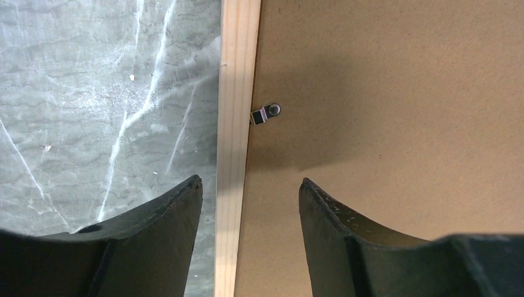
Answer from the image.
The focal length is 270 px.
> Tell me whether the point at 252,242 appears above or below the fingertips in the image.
below
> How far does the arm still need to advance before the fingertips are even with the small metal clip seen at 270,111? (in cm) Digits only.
2.8
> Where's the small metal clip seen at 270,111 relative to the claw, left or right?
right
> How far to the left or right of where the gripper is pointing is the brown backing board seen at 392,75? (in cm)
7.7 to the right
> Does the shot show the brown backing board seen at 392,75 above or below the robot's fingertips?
above
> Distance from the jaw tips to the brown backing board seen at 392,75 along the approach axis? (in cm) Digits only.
4.4
